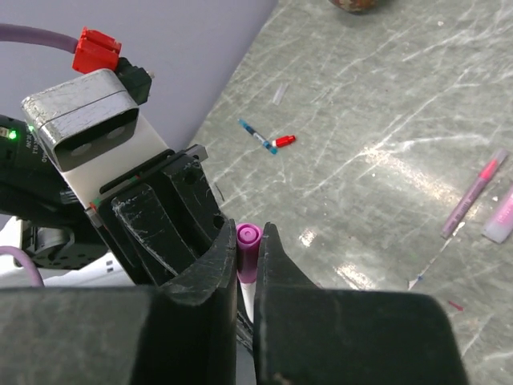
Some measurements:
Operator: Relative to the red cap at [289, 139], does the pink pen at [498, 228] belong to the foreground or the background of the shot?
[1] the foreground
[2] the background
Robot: 1
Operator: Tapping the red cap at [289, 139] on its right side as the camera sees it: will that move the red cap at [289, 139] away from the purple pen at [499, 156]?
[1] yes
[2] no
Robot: 1
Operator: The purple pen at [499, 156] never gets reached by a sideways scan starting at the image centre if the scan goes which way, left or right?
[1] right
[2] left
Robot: 2
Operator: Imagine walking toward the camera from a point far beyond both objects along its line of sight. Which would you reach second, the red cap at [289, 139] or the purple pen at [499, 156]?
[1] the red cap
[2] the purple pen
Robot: 2
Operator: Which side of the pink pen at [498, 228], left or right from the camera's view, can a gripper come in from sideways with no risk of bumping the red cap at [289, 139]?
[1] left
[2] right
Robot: 2
